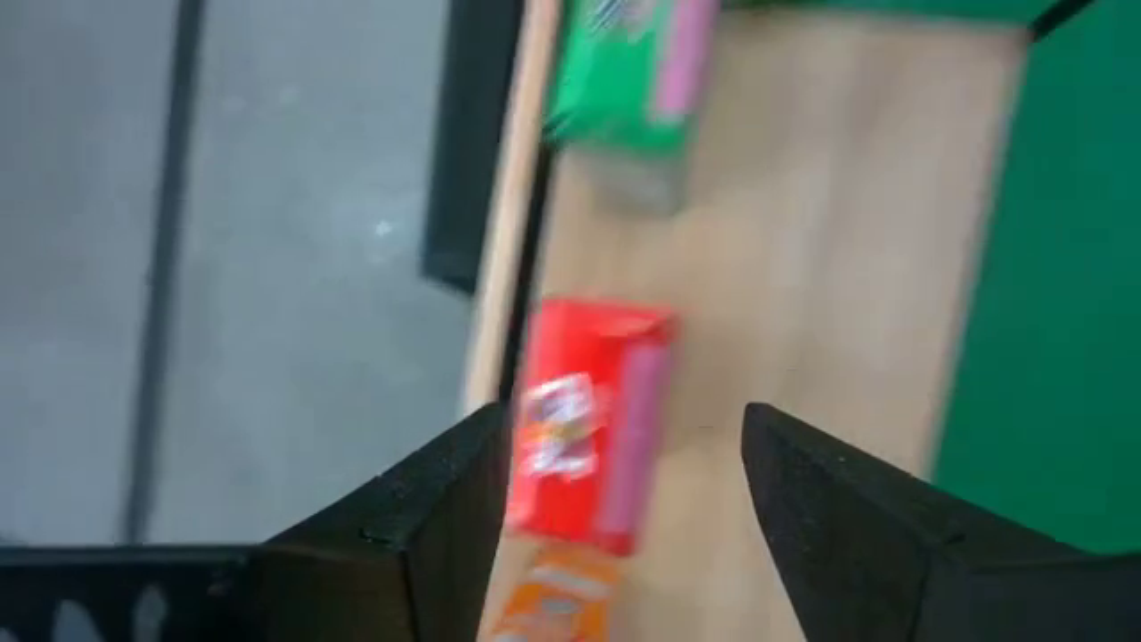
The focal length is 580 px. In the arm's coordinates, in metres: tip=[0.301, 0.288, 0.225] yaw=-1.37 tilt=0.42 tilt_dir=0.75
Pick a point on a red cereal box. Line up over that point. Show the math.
Red cereal box: at (596, 366)
Spot straight below the gripper: (655, 396)
Offset right in the image ~ -0.017 m
Offset up in the image ~ 0.008 m
Image right, in the arm's axes = (cos(yaw), sin(yaw)) = (cos(-1.37), sin(-1.37)) = (0.199, -0.980)
Image up, in the arm's axes = (-sin(yaw), cos(yaw)) = (0.980, 0.199)
Move = offset right * image right + offset up * image up = -0.017 * (0.199, -0.980) + 0.008 * (0.980, 0.199) = (0.004, 0.018) m
Goal = tip + move = (0.301, 0.288) + (0.004, 0.018) = (0.305, 0.306) m
Length of the move = sqrt(0.004**2 + 0.018**2) = 0.018 m
Lined up before moving (within 0.02 m)? 0.018 < 0.02, so yes
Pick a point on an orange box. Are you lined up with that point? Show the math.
Orange box: at (560, 603)
Spot straight below the gripper: (655, 396)
Offset right in the image ~ -0.049 m
Offset up in the image ~ -0.099 m
Image right, in the arm's axes = (cos(yaw), sin(yaw)) = (cos(-1.37), sin(-1.37)) = (0.199, -0.980)
Image up, in the arm's axes = (-sin(yaw), cos(yaw)) = (0.980, 0.199)
Move = offset right * image right + offset up * image up = -0.049 * (0.199, -0.980) + (-0.099) * (0.980, 0.199) = (-0.107, 0.028) m
Goal = tip + move = (0.301, 0.288) + (-0.107, 0.028) = (0.194, 0.316) m
Length of the move = sqrt((-0.107)**2 + 0.028**2) = 0.111 m
Lined up (within 0.02 m)? 0.111 >= 0.02, so no
